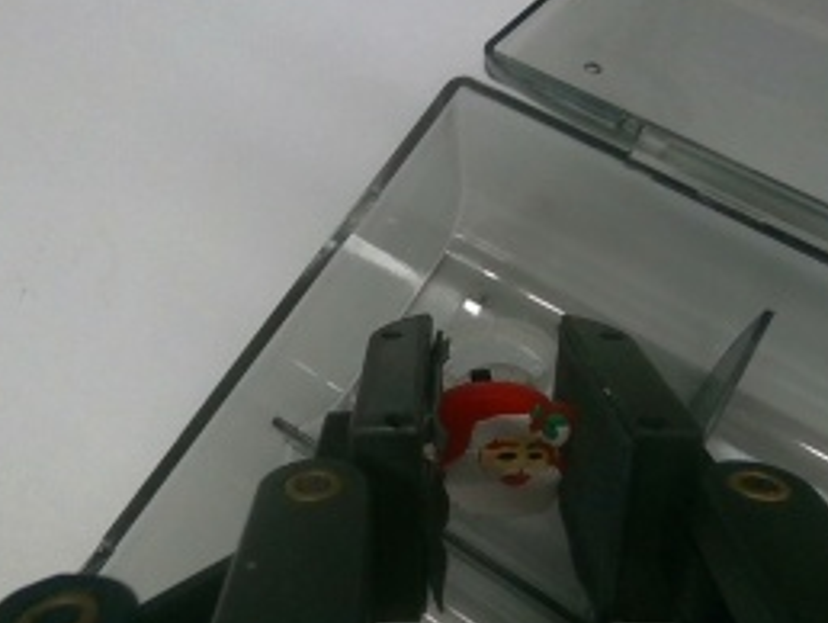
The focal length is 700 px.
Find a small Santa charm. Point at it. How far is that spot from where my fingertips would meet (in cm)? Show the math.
Where the fingertips would meet: at (480, 380), depth ≈ 11.2 cm
Small Santa charm: at (505, 422), depth ≈ 9.0 cm
Ahead = object depth - fingertip depth = 9.0 - 11.2 = -2.2 cm
Right of the fingertips ≈ 0.1 cm
Down from the fingertips ≈ 0.4 cm
Total distance = √(ahead² + right² + down²) = √((-2.2)² + 0.1² + 0.4²) = 2.2 cm
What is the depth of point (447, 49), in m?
0.172
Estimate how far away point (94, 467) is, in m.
0.142
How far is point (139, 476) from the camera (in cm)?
14.0
